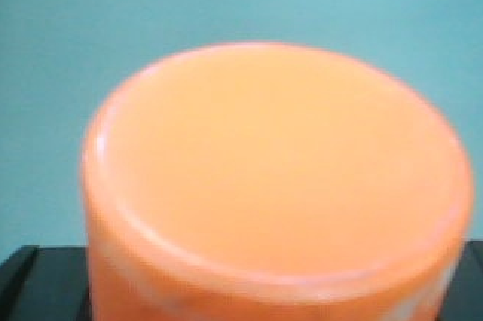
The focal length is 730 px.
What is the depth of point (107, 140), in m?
0.096
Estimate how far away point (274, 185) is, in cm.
9.3
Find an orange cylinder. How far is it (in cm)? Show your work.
Pixel: (281, 189)
Endpoints: (88, 256), (459, 256)
Apparent size = 459 - 88 = 371 px
Actual size: about 4.7 cm
Distance = focal length * actual size / apparent size = 730 * 4.7 / 371 = 9.2 cm
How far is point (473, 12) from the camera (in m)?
1.743
